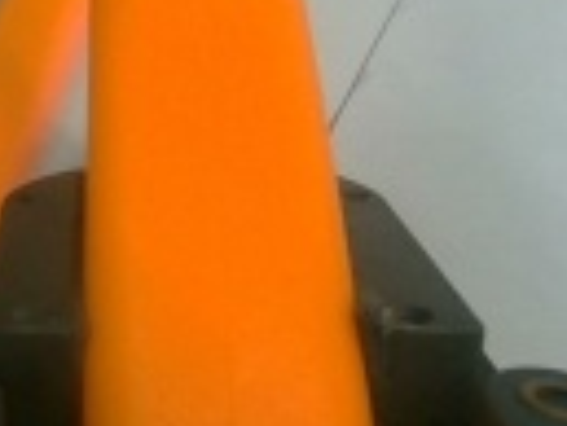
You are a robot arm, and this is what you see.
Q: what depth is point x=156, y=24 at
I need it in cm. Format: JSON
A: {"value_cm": 9.4}
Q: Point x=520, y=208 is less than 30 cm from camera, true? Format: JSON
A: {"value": true}
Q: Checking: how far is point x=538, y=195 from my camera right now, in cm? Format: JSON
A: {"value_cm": 16.6}
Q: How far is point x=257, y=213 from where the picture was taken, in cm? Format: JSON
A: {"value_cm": 8.5}
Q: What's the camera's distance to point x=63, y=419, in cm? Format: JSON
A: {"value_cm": 7.6}
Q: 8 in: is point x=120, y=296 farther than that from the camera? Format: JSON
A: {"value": false}
